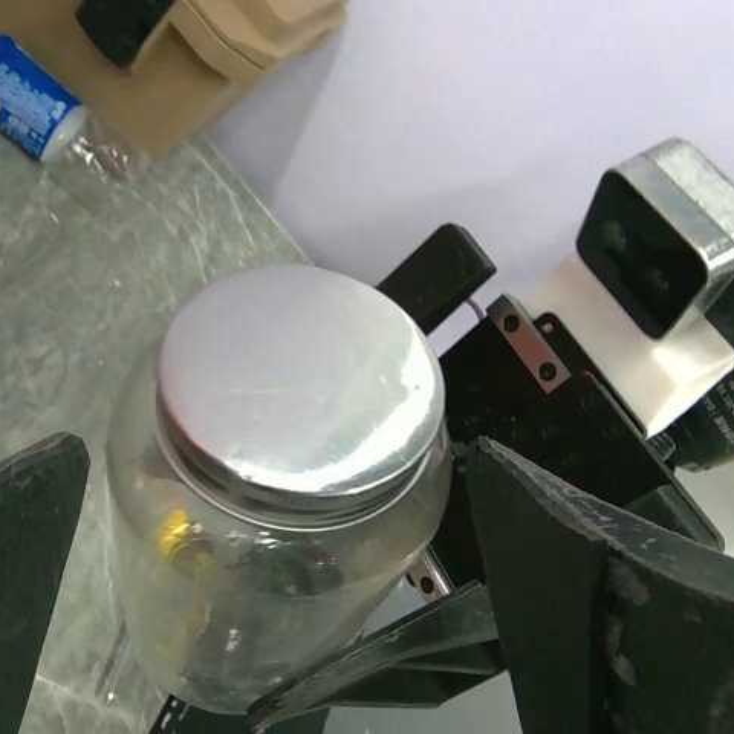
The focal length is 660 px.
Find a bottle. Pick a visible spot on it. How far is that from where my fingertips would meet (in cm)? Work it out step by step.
Where the fingertips would meet: pixel (274, 449), depth ~ 14.9 cm
Bottle: pixel (277, 467), depth ~ 10.9 cm
Ahead = object depth - fingertip depth = 10.9 - 14.9 = -4.0 cm
Right of the fingertips ~ 0.2 cm
Down from the fingertips ~ -0.2 cm
Distance = sqrt(ahead**2 + right**2 + down**2) = sqrt((-4.0)**2 + 0.2**2 + (-0.2)**2) = 4.0 cm
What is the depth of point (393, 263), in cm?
78.5
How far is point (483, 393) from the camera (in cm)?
22.3
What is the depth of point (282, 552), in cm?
11.8
